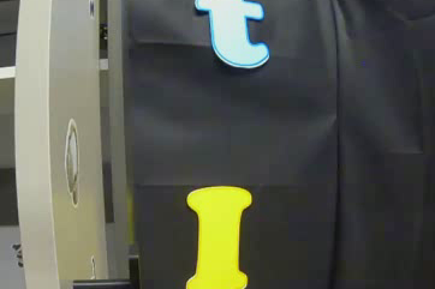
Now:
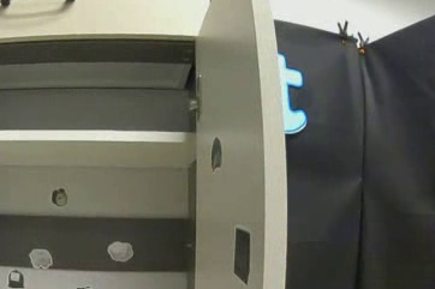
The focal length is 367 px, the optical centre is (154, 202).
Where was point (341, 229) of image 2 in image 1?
[314, 172]
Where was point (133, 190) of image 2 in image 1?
hidden
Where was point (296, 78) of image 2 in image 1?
[255, 11]
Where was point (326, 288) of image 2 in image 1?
[299, 240]
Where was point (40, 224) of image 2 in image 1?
out of view
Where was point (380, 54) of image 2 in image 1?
out of view
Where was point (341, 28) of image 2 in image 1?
out of view
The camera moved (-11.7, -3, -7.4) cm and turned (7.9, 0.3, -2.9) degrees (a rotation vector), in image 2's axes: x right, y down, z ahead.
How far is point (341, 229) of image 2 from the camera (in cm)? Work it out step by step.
Match in image 1: (314, 172)
Lens distortion: too large to triangulate
Depth by eye ≈ 78.5 cm
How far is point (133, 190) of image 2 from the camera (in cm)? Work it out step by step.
Match in image 1: hidden, so can't triangulate
Depth by eye ≈ 68.7 cm
